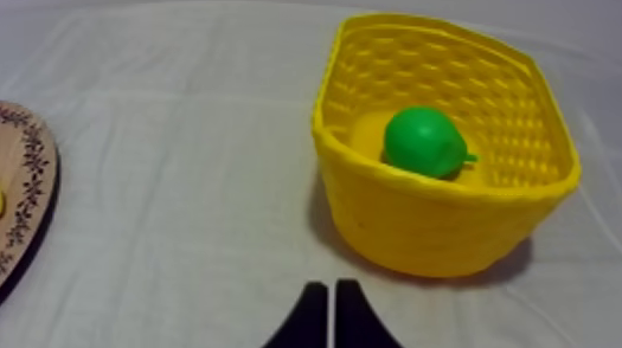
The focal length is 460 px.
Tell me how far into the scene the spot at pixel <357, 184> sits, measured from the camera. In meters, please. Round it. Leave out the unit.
0.26

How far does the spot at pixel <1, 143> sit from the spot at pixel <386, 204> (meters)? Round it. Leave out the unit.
0.35

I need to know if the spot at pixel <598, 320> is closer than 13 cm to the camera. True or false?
false

